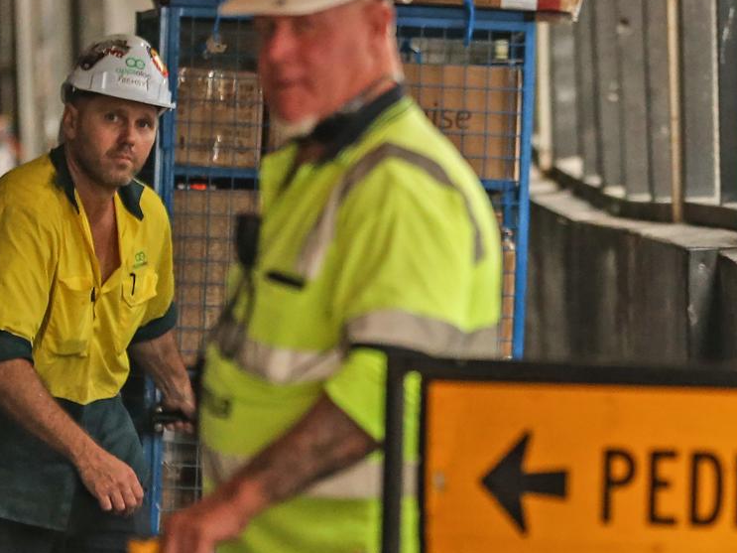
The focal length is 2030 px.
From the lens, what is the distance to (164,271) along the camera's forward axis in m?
5.92

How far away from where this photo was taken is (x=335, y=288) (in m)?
3.50

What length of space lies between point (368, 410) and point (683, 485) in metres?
0.54

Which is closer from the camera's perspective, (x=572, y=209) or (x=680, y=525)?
(x=680, y=525)

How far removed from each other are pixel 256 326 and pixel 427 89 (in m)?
2.86

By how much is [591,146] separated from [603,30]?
1552 mm

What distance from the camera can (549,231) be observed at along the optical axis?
12.9 meters

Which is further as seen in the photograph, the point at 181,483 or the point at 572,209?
the point at 572,209

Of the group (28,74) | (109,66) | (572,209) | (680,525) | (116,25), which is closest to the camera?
(680,525)

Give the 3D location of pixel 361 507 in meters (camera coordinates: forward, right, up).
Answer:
(3.58, -0.01, -0.41)

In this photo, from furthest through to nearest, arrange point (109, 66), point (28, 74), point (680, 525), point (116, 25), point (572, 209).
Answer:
point (28, 74)
point (116, 25)
point (572, 209)
point (109, 66)
point (680, 525)

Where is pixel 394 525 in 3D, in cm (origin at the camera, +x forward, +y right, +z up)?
(335, 4, -41)

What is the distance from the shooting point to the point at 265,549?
3.65 m

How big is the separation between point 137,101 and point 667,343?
3.30 meters

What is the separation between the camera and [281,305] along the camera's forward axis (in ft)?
11.7

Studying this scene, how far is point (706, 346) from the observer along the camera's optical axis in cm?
770

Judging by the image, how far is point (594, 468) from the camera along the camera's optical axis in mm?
3402

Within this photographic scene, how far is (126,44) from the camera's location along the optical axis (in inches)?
222

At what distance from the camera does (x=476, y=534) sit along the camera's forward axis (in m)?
3.41

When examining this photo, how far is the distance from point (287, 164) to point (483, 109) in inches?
107

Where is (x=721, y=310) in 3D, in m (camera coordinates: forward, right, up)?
(7.63, 1.32, -0.13)

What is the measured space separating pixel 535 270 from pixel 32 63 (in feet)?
62.5
